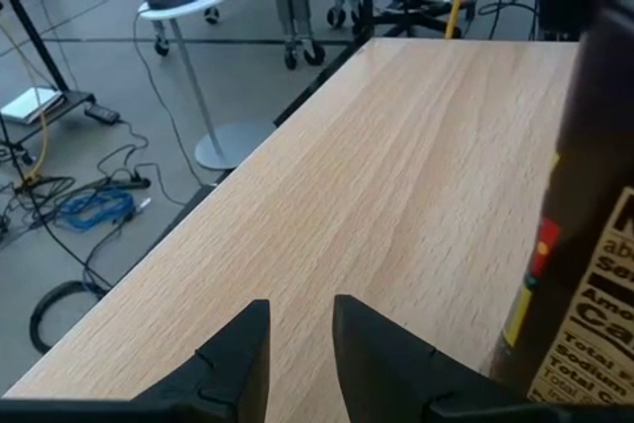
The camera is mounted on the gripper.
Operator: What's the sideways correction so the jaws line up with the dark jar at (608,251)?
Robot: right by 3.2 cm
